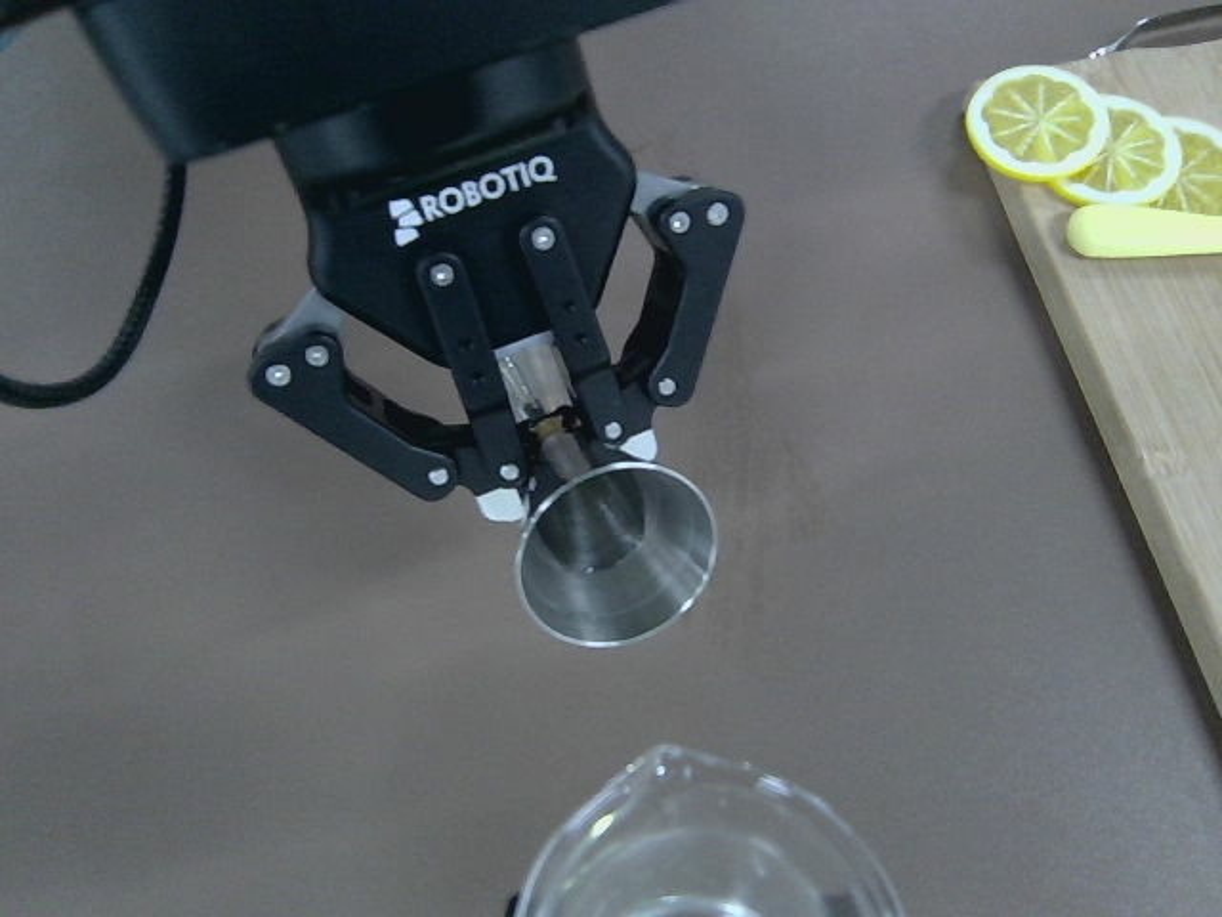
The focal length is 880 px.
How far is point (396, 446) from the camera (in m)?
0.224
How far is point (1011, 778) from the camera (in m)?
0.326
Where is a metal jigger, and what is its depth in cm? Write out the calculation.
Pixel: (617, 553)
Opposite edges: (528, 497), (693, 486)
Size in pixels = √((693 - 528)² + (497 - 486)²) = 165 px
Physical size ≈ 4.0 cm
Distance = focal length · physical size / size in pixels = 880 · 4.0 / 165 = 21.3 cm
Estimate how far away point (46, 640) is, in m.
0.346
